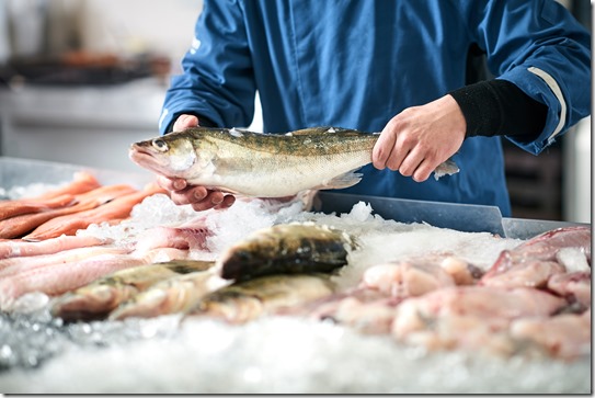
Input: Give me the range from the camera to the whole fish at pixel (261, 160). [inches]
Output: approximately 59.0 in
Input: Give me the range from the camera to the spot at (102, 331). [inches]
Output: approximately 46.8 in
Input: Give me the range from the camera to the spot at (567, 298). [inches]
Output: approximately 47.0 in
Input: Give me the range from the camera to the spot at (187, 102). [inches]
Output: approximately 71.0 in
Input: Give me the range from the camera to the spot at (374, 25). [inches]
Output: approximately 69.0 in
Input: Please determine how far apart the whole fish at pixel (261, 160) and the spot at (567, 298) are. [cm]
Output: approximately 48.1 cm
